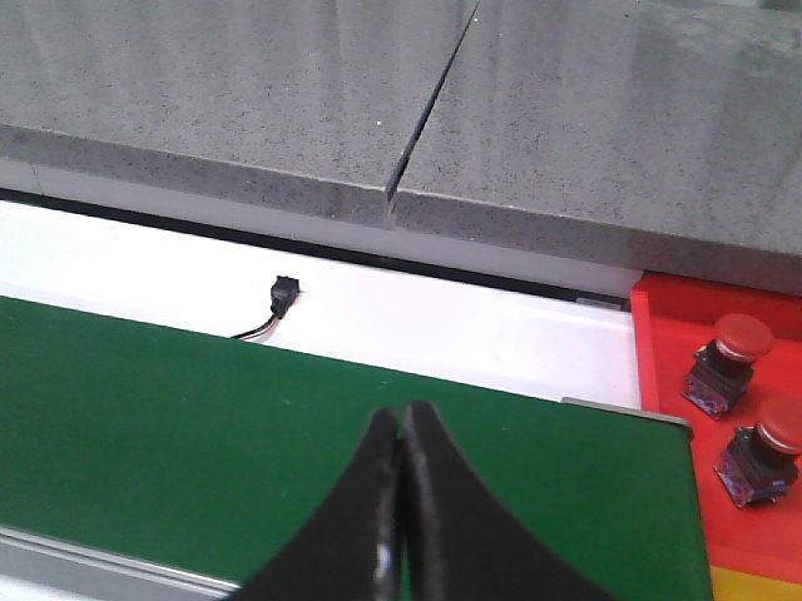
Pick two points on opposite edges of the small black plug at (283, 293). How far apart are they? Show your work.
Actual span ≈ 3.5 cm
Edges: (273, 312), (292, 278)
Apparent span = sqrt((292 - 273)^2 + (312 - 278)^2) = 39 px
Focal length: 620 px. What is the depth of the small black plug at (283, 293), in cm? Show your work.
Distance from the camera = focal length * actual span / apparent span = 620 * 3.5 / 39 = 55.6 cm
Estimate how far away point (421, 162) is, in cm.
54.0
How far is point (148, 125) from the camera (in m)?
0.57
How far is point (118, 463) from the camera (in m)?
0.34
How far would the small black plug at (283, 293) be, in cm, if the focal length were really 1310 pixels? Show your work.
Distance from the camera = focal length * actual span / apparent span = 1310 * 3.5 / 39 = 117.6 cm
